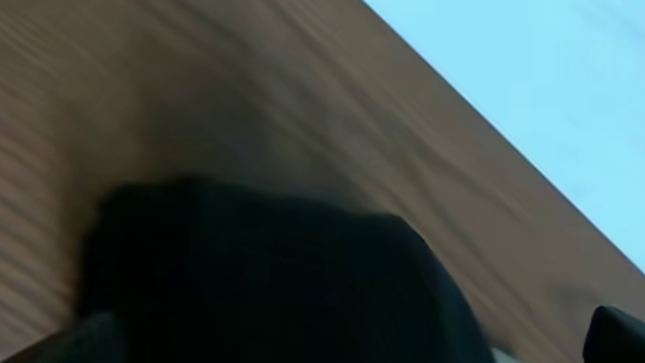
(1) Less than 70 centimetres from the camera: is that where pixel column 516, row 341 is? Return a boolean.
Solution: true
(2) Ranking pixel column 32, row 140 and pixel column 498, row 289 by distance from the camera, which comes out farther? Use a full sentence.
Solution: When pixel column 32, row 140 and pixel column 498, row 289 are compared by camera distance, the farther is pixel column 498, row 289.
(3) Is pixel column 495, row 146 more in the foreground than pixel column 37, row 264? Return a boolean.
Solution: false
